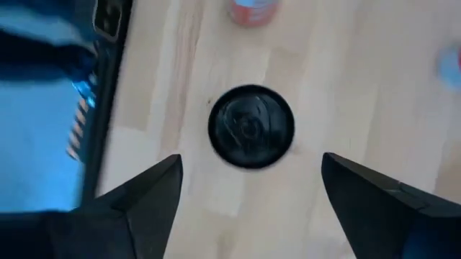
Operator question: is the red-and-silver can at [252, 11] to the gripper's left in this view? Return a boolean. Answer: false
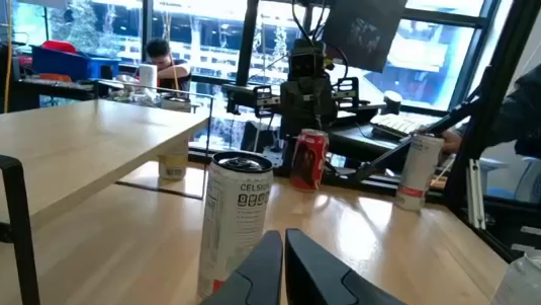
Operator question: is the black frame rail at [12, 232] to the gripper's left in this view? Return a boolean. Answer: true
